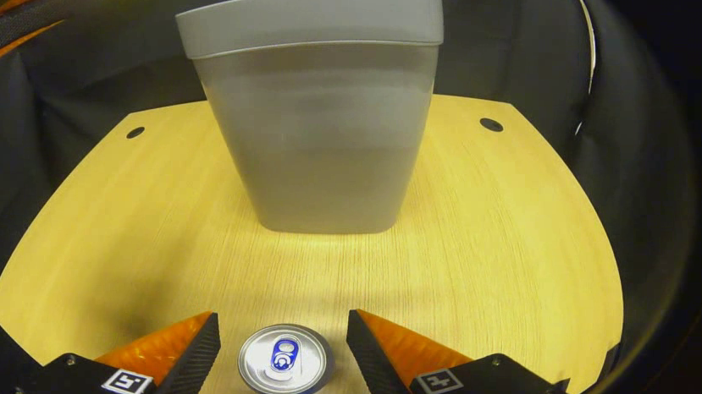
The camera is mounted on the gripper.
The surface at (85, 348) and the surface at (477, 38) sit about 96 cm from each other.
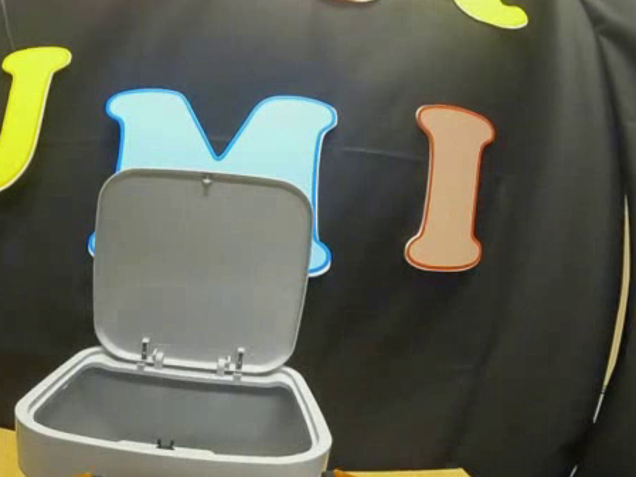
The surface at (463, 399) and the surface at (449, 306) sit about 20 cm from each other.
